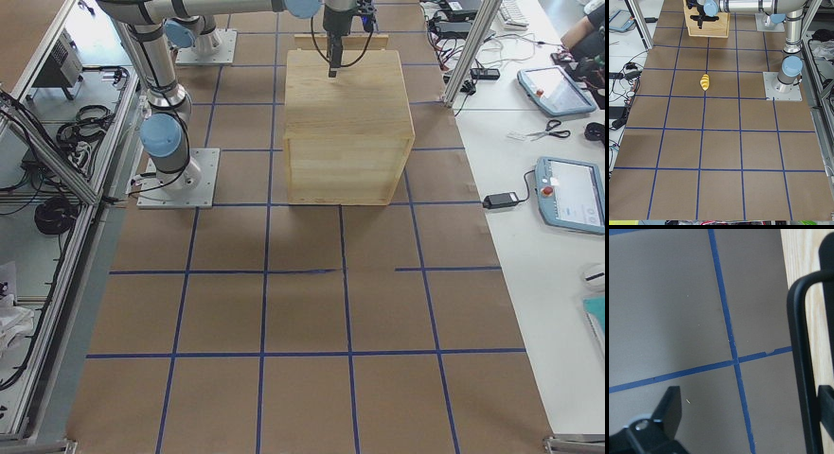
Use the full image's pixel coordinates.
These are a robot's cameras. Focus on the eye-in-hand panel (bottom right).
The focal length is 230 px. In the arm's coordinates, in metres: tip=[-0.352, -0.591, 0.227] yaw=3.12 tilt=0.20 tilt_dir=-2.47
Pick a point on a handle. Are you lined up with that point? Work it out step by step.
Handle: pixel (800, 342)
Going straight down, the gripper lands at: (721, 349)
Error right in the picture ≈ 0.028 m
Error up in the picture ≈ 0.037 m
Picture right, in the arm's axes = (cos(yaw), sin(yaw)) = (cos(3.12), sin(3.12)) = (-1.000, 0.022)
Picture up, in the arm's axes = (-sin(yaw), cos(yaw)) = (-0.022, -1.000)
Move = error right * picture right + error up * picture up = 0.028 * (-1.000, 0.022) + 0.037 * (-0.022, -1.000) = (-0.029, -0.036) m
New position = tip + move = (-0.352, -0.591) + (-0.029, -0.036) = (-0.381, -0.627) m
Distance to move = sqrt((-0.029)^2 + (-0.036)^2) = 0.046 m
Lined up (within 0.02 m)? 0.046 >= 0.02, so no
